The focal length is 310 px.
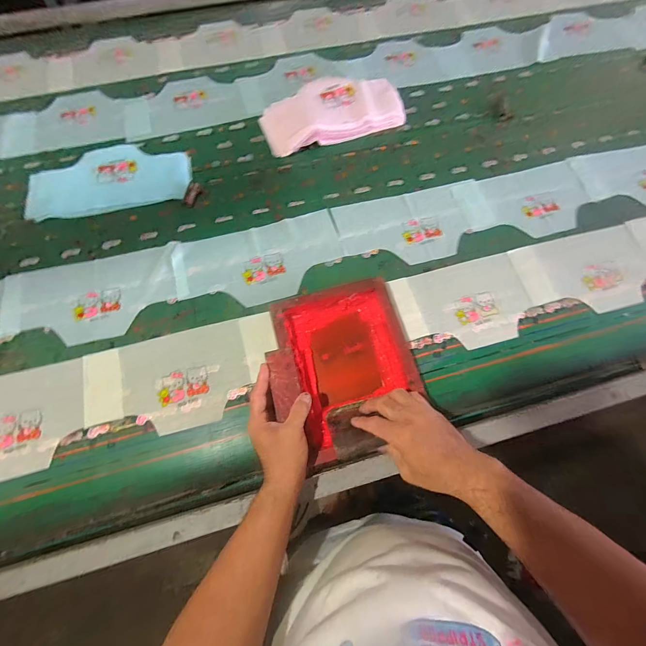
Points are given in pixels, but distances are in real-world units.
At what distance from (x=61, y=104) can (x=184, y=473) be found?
948 millimetres

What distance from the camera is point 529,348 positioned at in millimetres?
574

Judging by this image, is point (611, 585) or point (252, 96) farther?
point (252, 96)

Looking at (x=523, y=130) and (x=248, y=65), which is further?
(x=248, y=65)

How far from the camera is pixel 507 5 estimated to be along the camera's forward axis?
2.950 ft

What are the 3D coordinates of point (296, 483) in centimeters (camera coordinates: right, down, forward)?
(-3.5, 21.1, 40.8)

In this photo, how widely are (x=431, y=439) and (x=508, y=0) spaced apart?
1269 mm

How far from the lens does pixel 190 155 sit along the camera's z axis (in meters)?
0.705

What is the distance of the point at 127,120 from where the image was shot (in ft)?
2.438

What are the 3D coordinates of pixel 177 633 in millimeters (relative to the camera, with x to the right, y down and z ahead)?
(-152, 326, 325)

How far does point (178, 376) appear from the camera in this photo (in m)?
0.534

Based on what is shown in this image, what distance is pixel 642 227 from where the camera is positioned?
0.643m

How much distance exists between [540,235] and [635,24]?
0.899 meters

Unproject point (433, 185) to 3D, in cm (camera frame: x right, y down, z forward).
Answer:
(24.7, -30.8, 69.4)

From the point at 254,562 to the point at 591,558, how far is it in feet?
1.145

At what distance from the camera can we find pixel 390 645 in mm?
264

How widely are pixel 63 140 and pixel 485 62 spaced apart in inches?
42.63

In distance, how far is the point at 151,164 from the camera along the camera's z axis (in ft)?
2.261

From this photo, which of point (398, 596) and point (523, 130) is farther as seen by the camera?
point (523, 130)

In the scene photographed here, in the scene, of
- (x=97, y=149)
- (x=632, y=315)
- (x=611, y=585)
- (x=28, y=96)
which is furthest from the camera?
(x=28, y=96)

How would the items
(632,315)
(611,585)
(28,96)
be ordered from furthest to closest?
(28,96) → (632,315) → (611,585)

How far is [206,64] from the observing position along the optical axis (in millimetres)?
833

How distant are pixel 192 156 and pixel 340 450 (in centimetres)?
69.7
